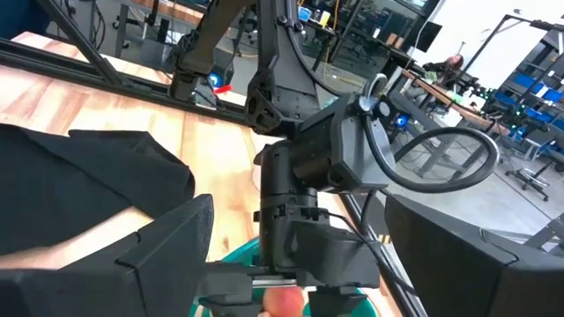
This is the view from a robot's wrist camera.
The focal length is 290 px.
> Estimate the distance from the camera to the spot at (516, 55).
The spot at (516, 55) sits about 360.9 centimeters away.
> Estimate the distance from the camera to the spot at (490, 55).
The spot at (490, 55) sits about 372.9 centimeters away.
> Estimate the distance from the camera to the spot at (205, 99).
The spot at (205, 99) sits about 69.3 centimeters away.
